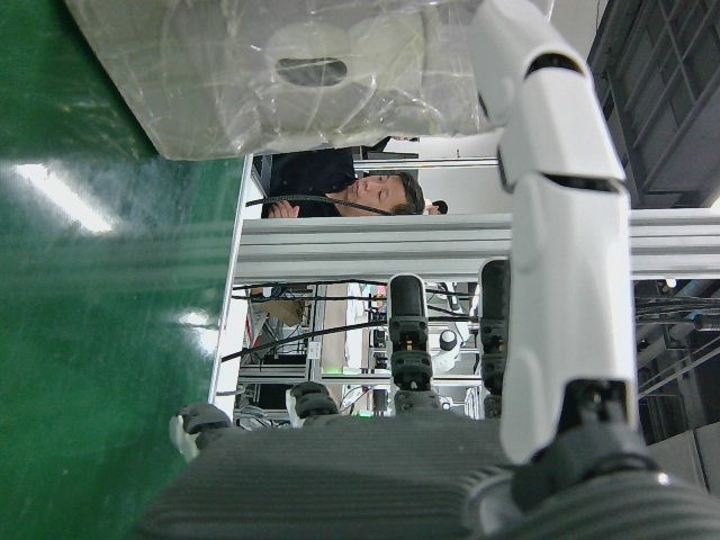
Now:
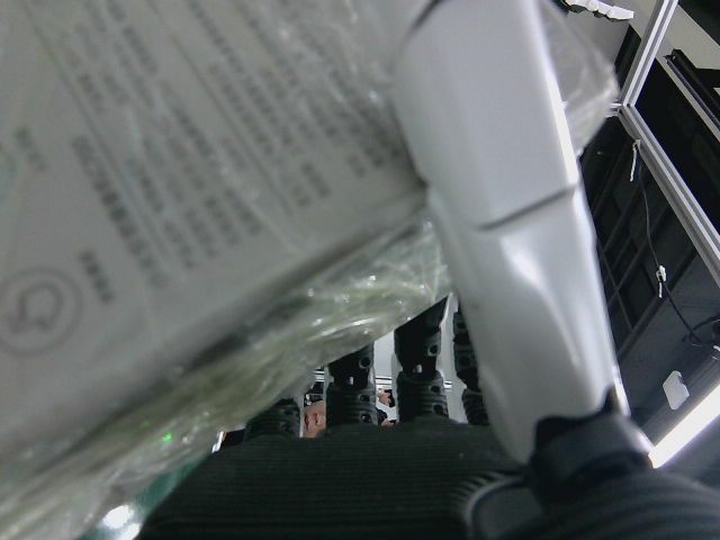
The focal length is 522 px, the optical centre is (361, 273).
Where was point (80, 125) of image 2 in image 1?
out of view
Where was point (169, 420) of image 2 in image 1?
out of view
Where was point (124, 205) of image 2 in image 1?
out of view
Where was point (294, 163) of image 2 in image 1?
out of view
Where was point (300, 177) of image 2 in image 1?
out of view
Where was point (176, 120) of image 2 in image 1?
out of view
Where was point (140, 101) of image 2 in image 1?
out of view
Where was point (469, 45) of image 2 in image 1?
out of view
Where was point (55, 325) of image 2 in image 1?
out of view
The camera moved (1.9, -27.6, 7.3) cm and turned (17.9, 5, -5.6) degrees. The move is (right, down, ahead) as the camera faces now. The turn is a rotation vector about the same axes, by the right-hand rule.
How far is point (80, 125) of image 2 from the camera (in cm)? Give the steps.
Match in image 1: out of view, so can't triangulate
Estimated depth ≈ 11.5 cm
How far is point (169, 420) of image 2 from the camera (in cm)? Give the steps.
Match in image 1: out of view, so can't triangulate
Estimated depth ≈ 13.3 cm
